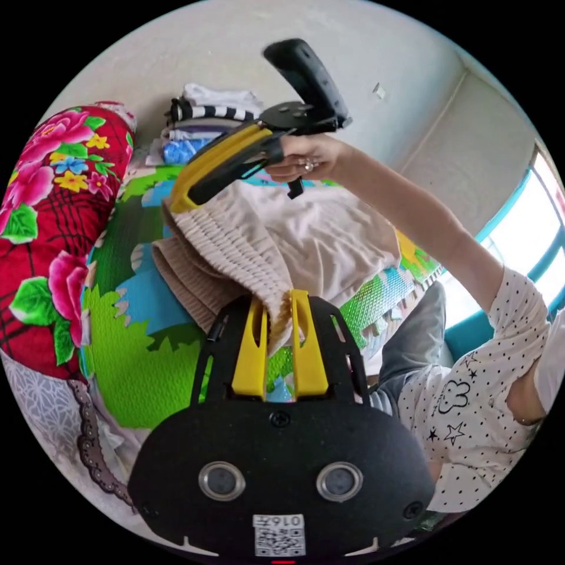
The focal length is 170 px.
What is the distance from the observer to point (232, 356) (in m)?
0.07

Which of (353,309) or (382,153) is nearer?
(353,309)

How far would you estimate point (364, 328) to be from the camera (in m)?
0.29

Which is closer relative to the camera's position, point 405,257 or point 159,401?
point 159,401

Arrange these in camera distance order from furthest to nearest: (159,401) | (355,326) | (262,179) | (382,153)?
(382,153) > (262,179) > (355,326) > (159,401)

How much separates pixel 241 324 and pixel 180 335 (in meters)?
0.14

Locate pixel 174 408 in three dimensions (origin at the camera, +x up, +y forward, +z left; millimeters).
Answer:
(-135, 132, 123)

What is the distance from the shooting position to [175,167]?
0.38 meters

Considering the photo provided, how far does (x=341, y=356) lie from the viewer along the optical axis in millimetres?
73

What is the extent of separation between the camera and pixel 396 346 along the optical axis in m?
0.62

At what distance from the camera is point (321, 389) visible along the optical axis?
60 mm

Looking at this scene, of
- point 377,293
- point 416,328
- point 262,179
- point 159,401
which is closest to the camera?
point 159,401

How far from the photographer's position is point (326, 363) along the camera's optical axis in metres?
0.07

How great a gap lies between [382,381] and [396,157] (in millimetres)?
2019

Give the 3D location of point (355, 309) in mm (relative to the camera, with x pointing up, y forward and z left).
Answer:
(-42, 308, -142)

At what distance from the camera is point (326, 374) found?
0.215 ft

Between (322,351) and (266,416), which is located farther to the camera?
(322,351)

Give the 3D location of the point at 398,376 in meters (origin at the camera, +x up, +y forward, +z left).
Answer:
(-0.360, 0.519, -0.463)

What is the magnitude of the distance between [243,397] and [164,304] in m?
0.19

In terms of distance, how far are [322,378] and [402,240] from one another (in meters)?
0.77

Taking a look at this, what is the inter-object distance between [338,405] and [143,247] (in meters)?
0.32

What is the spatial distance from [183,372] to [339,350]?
178 mm

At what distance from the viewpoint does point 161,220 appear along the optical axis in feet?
0.82
